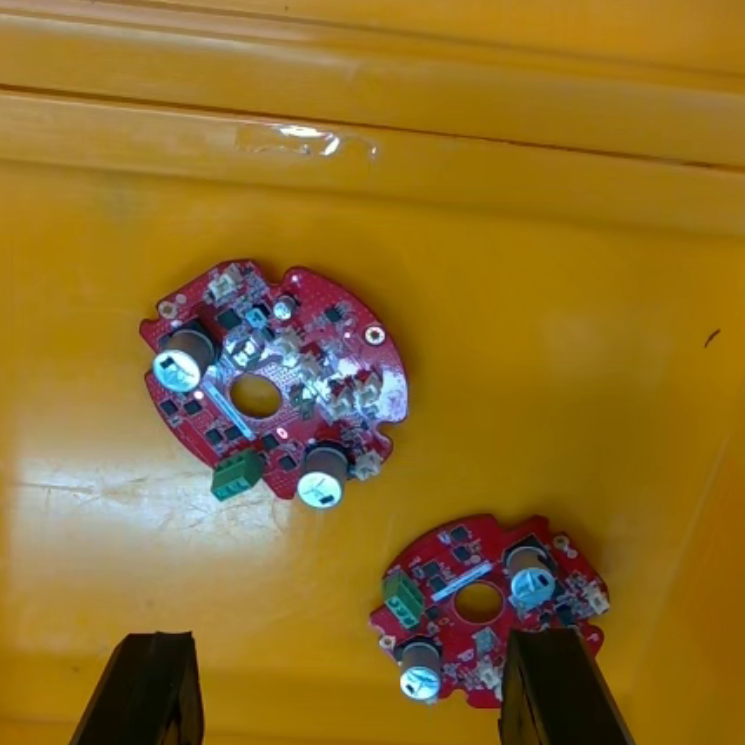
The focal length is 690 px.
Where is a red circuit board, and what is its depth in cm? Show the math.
Pixel: (441, 564)
Endpoints: (394, 655), (582, 555)
Size in the image = √((582 − 394)² + (655 − 555)²) = 213 px
True size ≈ 8.8 cm
Depth = focal length × true size ÷ size in the image = 690 × 8.8 ÷ 213 = 28.5 cm
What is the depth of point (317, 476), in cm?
23.1
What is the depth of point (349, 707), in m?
0.310
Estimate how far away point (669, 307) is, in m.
0.233
